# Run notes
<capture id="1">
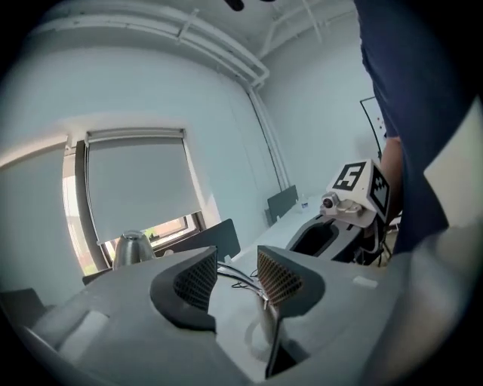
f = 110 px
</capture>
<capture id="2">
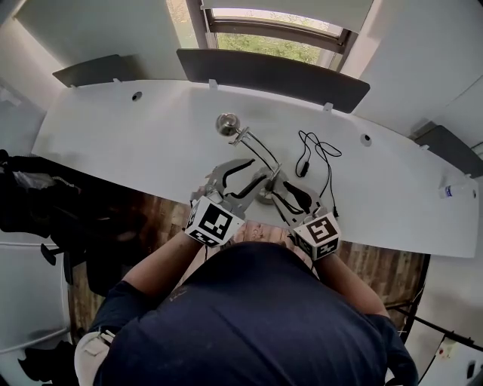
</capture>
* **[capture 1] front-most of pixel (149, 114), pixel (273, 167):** pixel (149, 114)
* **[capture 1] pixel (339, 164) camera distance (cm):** 118.4
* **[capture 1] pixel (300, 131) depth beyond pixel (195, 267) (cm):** 131.6
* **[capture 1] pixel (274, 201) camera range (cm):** 107.5
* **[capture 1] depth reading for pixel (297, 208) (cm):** 123.0
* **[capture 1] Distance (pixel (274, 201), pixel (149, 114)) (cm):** 122.4
